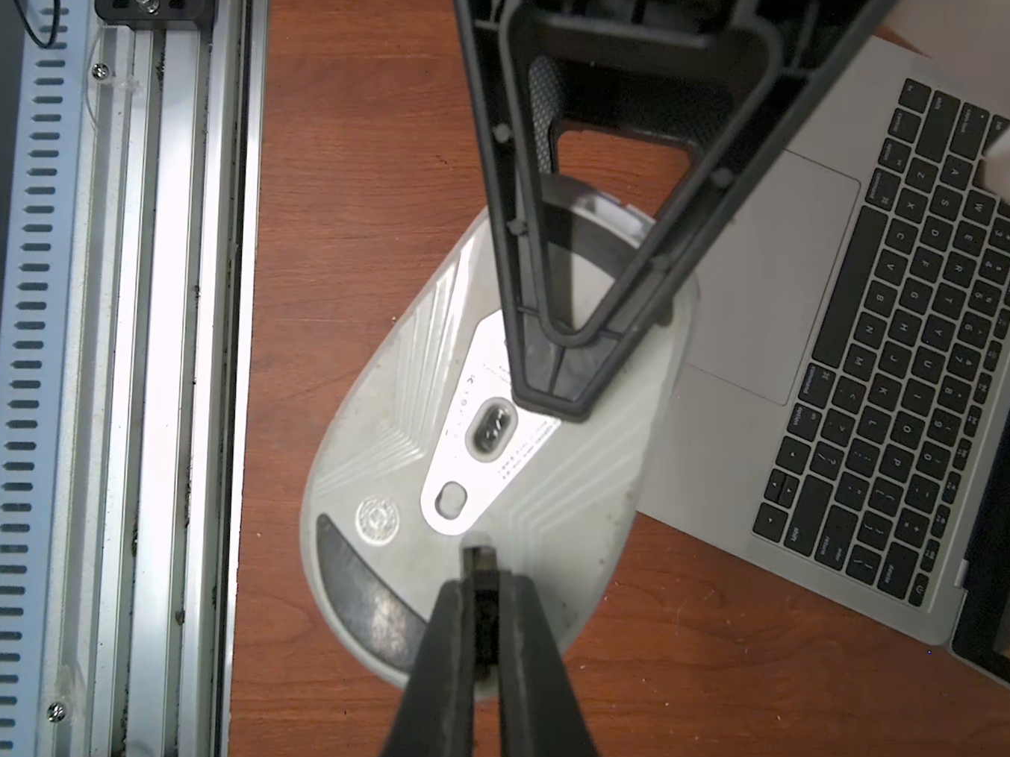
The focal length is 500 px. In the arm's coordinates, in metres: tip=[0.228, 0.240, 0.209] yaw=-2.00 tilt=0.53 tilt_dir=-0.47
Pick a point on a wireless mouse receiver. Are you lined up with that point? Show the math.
Wireless mouse receiver: pixel (480, 563)
Going straight down, the gripper lands at: (484, 441)
Error right in the picture ≈ -0.003 m
Error up in the picture ≈ 0.009 m, ignoring height (the point only appears below the landing spot because of the viewpoint)
Picture right, in the arm's axes = (cos(yaw), sin(yaw)) = (cos(-2.00), sin(-2.00)) = (-0.416, -0.909)
Picture up, in the arm's axes = (-sin(yaw), cos(yaw)) = (0.909, -0.416)
Move = error right × picture right + error up × picture up = -0.003 × (-0.416, -0.909) + 0.009 × (0.909, -0.416) = (0.009, -0.001) m
New position = tip + move = (0.228, 0.240) + (0.009, -0.001) = (0.237, 0.239) m
Length of the move = √(0.009² + (-0.001)²) = 0.009 m
Lined up (within 0.02 m)? 0.009 < 0.02, so yes
